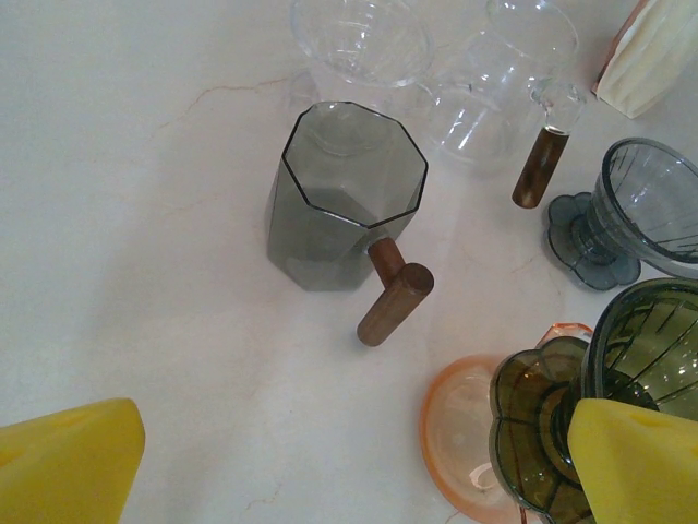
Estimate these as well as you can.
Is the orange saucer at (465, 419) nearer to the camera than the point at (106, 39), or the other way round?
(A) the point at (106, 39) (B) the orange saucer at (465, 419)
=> (B) the orange saucer at (465, 419)
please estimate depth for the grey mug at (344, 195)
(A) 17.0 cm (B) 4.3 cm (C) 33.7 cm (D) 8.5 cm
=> (C) 33.7 cm
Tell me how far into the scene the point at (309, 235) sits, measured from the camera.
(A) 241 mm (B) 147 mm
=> (A) 241 mm
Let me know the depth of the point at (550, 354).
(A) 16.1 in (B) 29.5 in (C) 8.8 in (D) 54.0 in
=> (C) 8.8 in
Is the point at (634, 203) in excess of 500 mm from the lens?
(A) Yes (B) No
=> (B) No
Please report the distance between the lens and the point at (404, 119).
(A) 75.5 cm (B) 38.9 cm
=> (B) 38.9 cm
